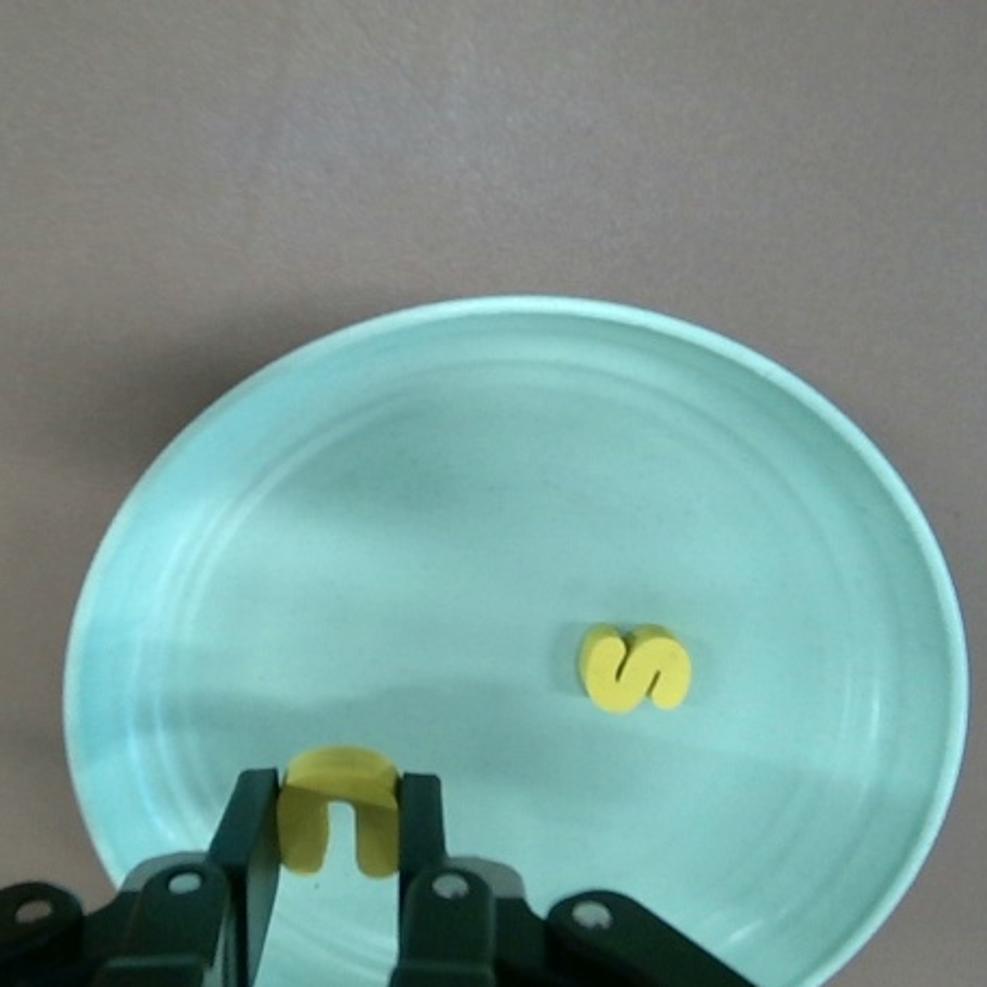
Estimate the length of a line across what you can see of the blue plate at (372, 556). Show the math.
True size: about 18.5 cm
Edges: (101, 544), (966, 701)
Apparent size = sqrt((966 - 101)^2 + (701 - 544)^2) = 879 px
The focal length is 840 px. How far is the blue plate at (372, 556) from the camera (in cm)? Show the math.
Distance = focal length * true size / apparent size = 840 * 18.5 / 879 = 17.7 cm
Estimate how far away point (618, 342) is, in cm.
16.7
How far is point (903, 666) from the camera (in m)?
0.18
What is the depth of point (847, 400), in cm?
18.6
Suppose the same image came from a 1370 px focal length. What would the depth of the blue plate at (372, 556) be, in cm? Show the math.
Distance = focal length * true size / apparent size = 1370 * 18.5 / 879 = 28.8 cm
